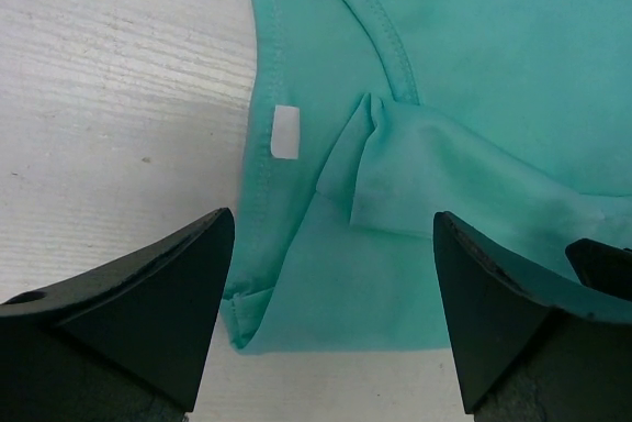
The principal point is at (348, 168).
Input: What is the camera-relative position of the white label, in mm, with the axes x right, y down, z forward?
Output: -31, -26, 215
